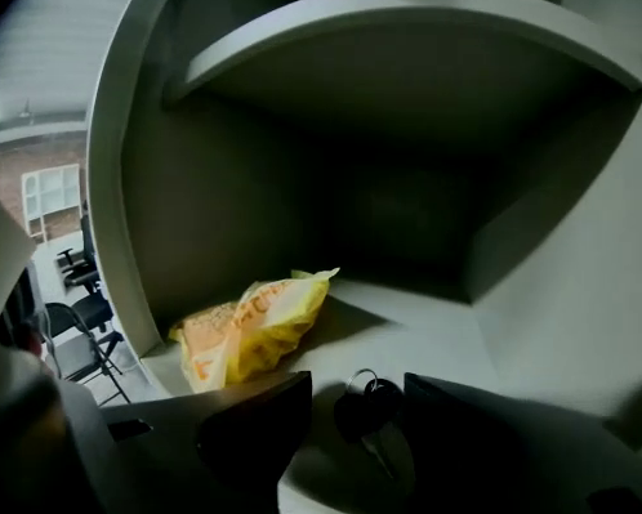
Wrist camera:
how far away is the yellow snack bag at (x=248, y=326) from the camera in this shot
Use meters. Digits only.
0.115

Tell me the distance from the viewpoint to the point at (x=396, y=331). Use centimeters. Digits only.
16.9

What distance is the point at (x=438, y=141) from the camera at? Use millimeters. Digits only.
206

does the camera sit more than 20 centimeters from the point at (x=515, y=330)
no

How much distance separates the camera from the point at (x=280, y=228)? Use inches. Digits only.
11.8

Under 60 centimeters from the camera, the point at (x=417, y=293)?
yes

